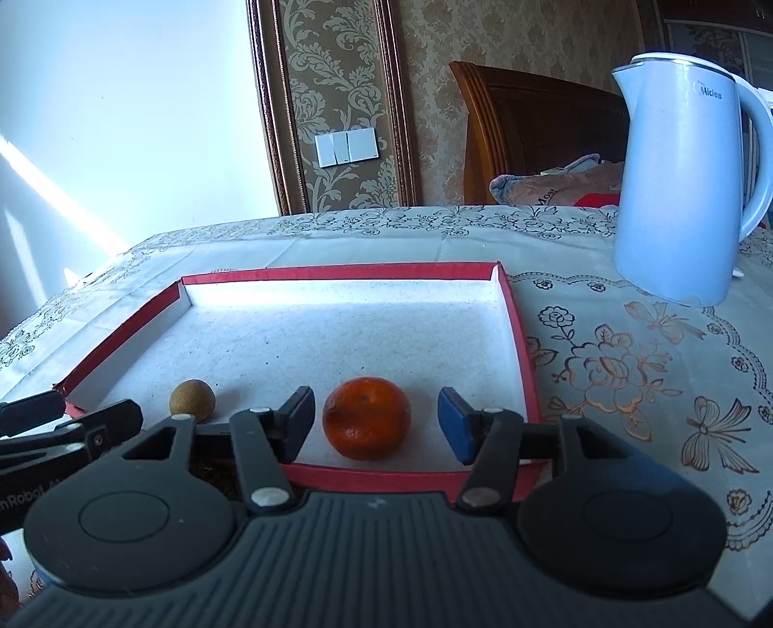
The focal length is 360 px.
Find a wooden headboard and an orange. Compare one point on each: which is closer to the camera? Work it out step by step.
Wooden headboard: pixel (527, 123), depth ≈ 109.3 cm
Orange: pixel (366, 415), depth ≈ 16.3 cm
Depths: 16.3 < 109.3
Closer to the camera: orange
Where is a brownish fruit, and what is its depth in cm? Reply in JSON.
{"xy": [192, 397], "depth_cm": 19.6}
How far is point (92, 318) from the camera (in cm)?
37.6
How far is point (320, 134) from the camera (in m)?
0.872
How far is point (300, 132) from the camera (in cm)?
84.5
